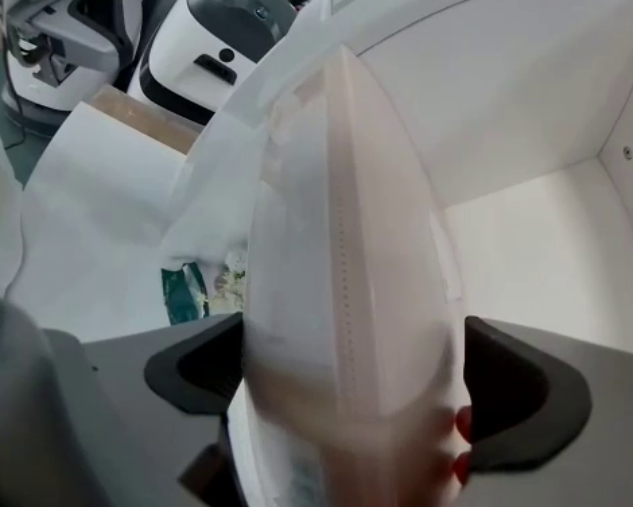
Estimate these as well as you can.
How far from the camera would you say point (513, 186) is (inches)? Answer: I'd say 6.7 in.
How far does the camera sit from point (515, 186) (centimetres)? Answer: It's roughly 17.0 cm from the lens.
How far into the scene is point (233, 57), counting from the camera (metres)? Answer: Roughly 0.496 m.
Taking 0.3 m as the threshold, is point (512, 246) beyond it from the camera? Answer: no
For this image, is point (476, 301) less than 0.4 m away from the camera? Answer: yes
